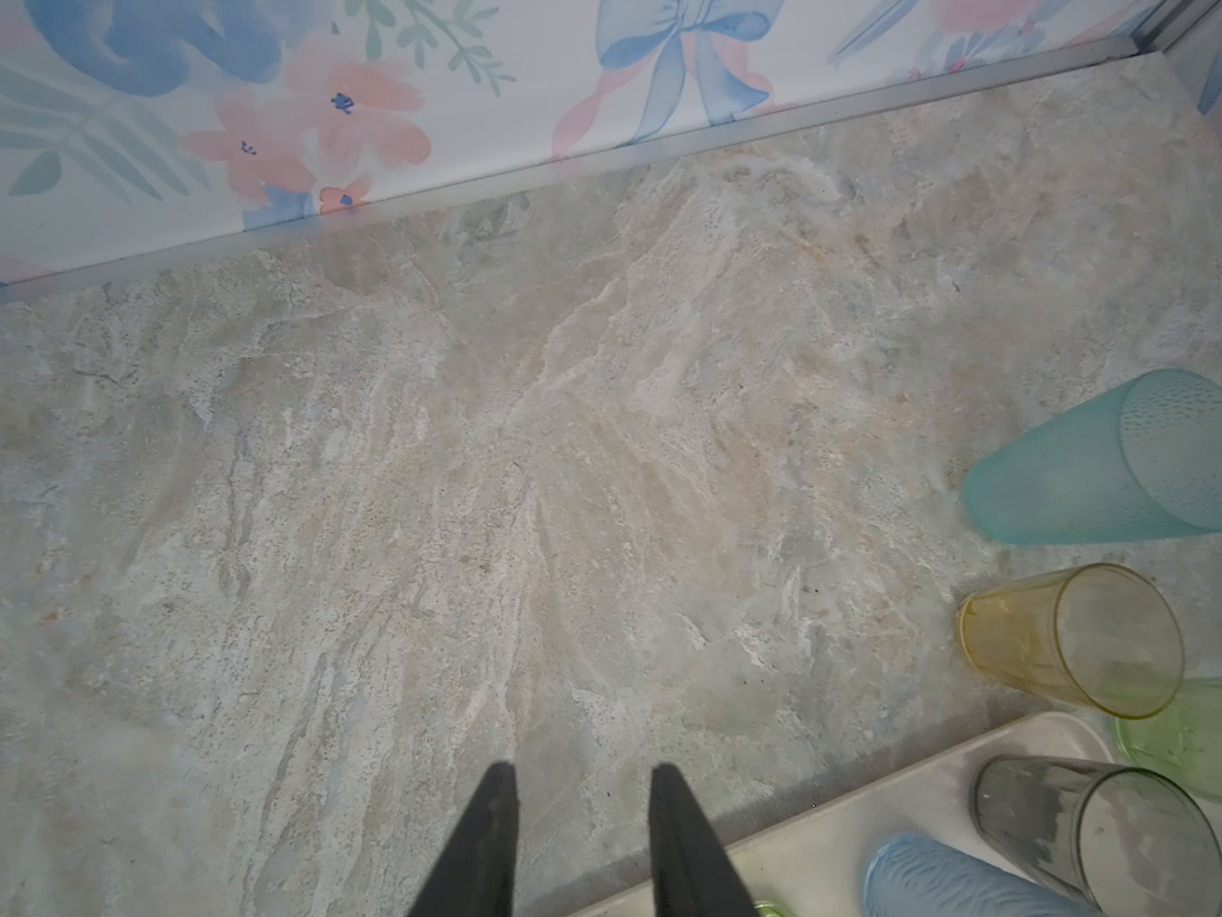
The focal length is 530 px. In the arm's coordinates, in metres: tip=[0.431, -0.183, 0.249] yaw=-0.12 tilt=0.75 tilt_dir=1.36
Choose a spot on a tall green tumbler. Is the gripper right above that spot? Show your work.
Tall green tumbler: at (1145, 466)
Spot straight below the gripper: (559, 686)
Gap right in the image ≈ 0.290 m
Gap up in the image ≈ 0.100 m
Image right, in the arm's axes = (cos(yaw), sin(yaw)) = (cos(-0.12), sin(-0.12)) = (0.993, -0.120)
Image up, in the arm's axes = (-sin(yaw), cos(yaw)) = (0.120, 0.993)
Move = gap right × image right + gap up × image up = 0.290 × (0.993, -0.120) + 0.100 × (0.120, 0.993) = (0.300, 0.065) m
Goal = tip + move = (0.431, -0.183) + (0.300, 0.065) = (0.731, -0.118) m
Length of the move = √(0.300² + 0.065²) = 0.307 m
Lined up (within 0.02 m)? 0.307 ≥ 0.02, so no
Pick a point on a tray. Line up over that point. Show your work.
Tray: at (802, 861)
Spot straight below the gripper: (559, 686)
Gap right in the image ≈ 0.142 m
Gap up in the image ≈ -0.093 m
Image right, in the arm's axes = (cos(yaw), sin(yaw)) = (cos(-0.12), sin(-0.12)) = (0.993, -0.120)
Image up, in the arm's axes = (-sin(yaw), cos(yaw)) = (0.120, 0.993)
Move = gap right × image right + gap up × image up = 0.142 × (0.993, -0.120) + (-0.093) × (0.120, 0.993) = (0.130, -0.109) m
Goal = tip + move = (0.431, -0.183) + (0.130, -0.109) = (0.561, -0.292) m
Length of the move = √(0.130² + (-0.109)²) = 0.170 m
Lined up before the move (within 0.02 m)? 0.170 ≥ 0.02, so no
